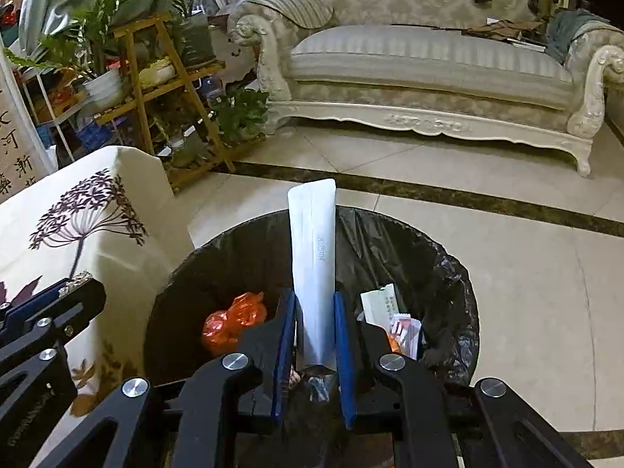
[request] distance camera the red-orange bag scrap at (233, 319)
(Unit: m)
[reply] approximately 0.296 m
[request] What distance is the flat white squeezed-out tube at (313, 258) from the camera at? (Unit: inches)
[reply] approximately 5.0 in
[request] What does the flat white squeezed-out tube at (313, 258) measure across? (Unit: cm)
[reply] approximately 1.6 cm
